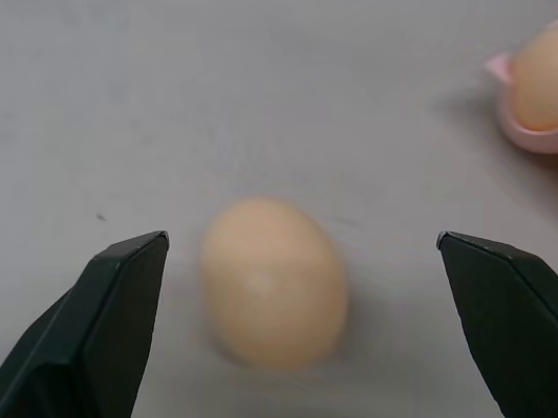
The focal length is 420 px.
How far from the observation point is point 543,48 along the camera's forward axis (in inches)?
5.76

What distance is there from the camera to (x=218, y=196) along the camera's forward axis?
0.478 ft

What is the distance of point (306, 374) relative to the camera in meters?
0.11

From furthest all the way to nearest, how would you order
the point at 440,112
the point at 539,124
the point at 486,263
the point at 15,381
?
the point at 440,112 → the point at 539,124 → the point at 486,263 → the point at 15,381

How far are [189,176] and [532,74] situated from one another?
125mm

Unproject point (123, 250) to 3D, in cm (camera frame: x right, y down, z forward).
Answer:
(-3.0, 0.8, 8.0)

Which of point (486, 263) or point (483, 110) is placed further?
point (483, 110)

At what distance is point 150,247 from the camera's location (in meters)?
0.09

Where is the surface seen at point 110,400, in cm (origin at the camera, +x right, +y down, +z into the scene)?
(-2.8, 3.1, 6.5)

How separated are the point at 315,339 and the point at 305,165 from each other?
0.07 metres

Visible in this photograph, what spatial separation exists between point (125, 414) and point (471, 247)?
77 millimetres

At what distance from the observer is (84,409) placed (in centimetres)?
6.1

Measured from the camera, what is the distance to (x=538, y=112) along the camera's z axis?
0.474ft

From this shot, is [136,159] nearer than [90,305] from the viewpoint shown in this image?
No

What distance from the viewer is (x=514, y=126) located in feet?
0.52

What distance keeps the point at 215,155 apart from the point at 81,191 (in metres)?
0.05

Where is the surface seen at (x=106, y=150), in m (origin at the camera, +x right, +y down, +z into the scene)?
(-0.064, -0.022, 0.151)

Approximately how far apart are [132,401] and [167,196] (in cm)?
8.1

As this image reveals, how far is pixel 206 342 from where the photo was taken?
106mm

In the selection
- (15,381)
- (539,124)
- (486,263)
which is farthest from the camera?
(539,124)

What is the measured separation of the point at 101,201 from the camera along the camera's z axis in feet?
0.46

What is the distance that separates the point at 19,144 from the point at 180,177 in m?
0.06

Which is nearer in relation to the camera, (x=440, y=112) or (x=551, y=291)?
(x=551, y=291)
